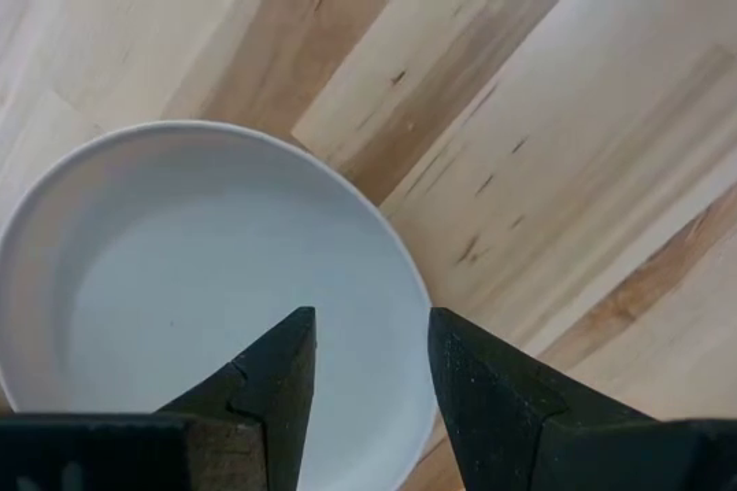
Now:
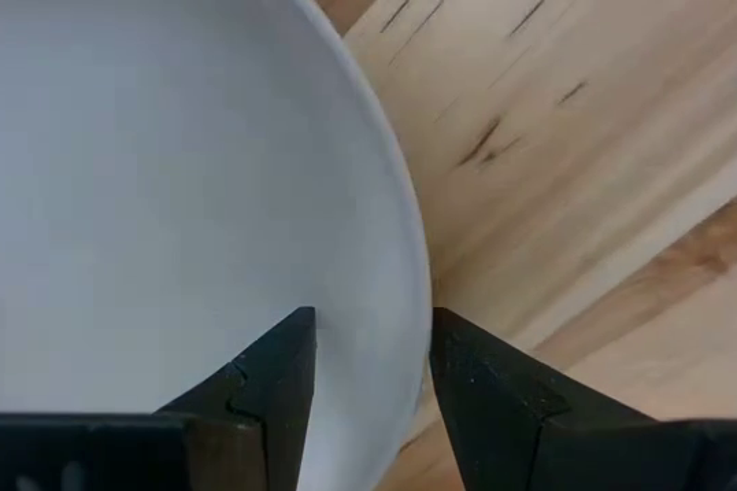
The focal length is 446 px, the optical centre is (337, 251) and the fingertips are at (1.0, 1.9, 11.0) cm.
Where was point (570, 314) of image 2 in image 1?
[537, 351]
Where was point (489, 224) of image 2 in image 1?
[476, 299]
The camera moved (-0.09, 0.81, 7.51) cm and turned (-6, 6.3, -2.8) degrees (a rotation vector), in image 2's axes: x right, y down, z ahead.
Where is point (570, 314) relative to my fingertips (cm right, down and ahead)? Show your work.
In image 1: (537, 351)
Lens distortion: small
With the camera's turn undone = (537, 351) rotated by (6, -6.3, 2.8) degrees = (474, 308)
Shift in x = 474 - 570 = -96 px
Pixels from centre = 474 - 337 = 137 px
Depth = (focal length * move right - pixels from centre * move ahead) / shift = (446 * (-0.09) - 137 * 7.51) / (-96) = (-40.14 - 1028.87) / (-96) = -1069.01 / (-96) = 11.1 cm
Right of the camera = (x - centre x) * depth / focal length = (570 - 337) * 11.1 / 446 = 5.8 cm
Down from the camera = (y - centre y) * depth / focal length = (314 - 251) * 11.1 / 446 = 1.6 cm
From the fingertips = (right, down, depth) - fingertips = (5.8, 1.6, 11.1) - (1.0, 1.9, 11.0) = (4.8, -0.3, 0.1) cm
Between the fingers? maybe
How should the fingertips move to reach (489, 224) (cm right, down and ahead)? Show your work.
In image 1: (476, 299)
Lens distortion: small
With the camera's turn undone = (476, 299) rotated by (6, -6.3, 2.8) degrees = (422, 257)
Shift in x = 422 - 489 = -67 px
Pixels from centre = 422 - 337 = 85 px
Depth = (focal length * move right - pixels from centre * move ahead) / shift = (446 * (-0.09) - 85 * 7.51) / (-67) = (-40.14 - 638.35) / (-67) = -678.49 / (-67) = 10.1 cm
Right of the camera = (x - centre x) * depth / focal length = (489 - 337) * 10.1 / 446 = 3.4 cm
Down from the camera = (y - centre y) * depth / focal length = (224 - 251) * 10.1 / 446 = -0.6 cm
From the fingertips = (right, down, depth) - fingertips = (3.4, -0.6, 10.1) - (1.0, 1.9, 11.0) = (2.4, -2.5, -0.9) cm
Between the fingers? no
